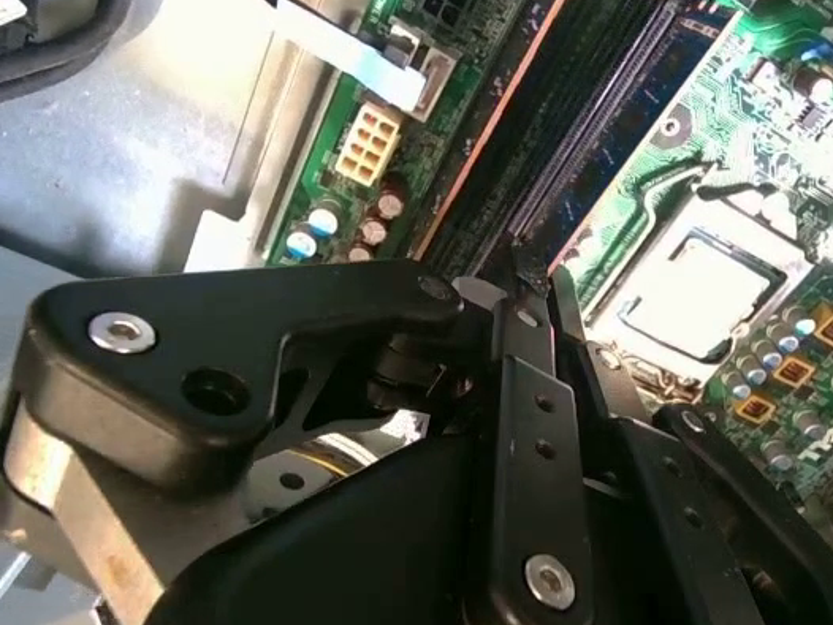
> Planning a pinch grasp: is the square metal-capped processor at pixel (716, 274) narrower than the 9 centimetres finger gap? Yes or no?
yes
